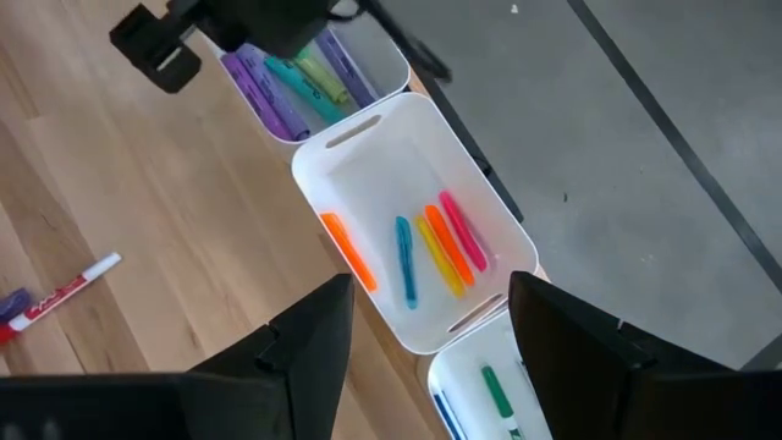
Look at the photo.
Operator: After a quarter turn clockwise of the image, which of the green marker near (490, 378) or the teal marker near (284, 69) lies closer to the right edge?
Robot: the teal marker
Operator: When laying out callouts, which side of the green marker near (490, 378), right or left, is farther from the gripper?
Robot: right
Operator: Moving your eyes downward from the top of the picture, which do you hit first: the teal marker near (284, 69) or the green marker near (490, 378)?
Robot: the teal marker
Operator: In a horizontally mirrored copy of this shot, the teal marker near (284, 69) sits on which side of the green marker near (490, 378), right or left?
Robot: right
Operator: For someone standing behind the camera and looking the same way, is the red marker near (20, 323) to their right or left?
Robot: left
Operator: Rotate the picture so its left edge becomes the top. Is the teal marker near (284, 69) now above or below the yellow marker near (449, 274)?
Robot: above
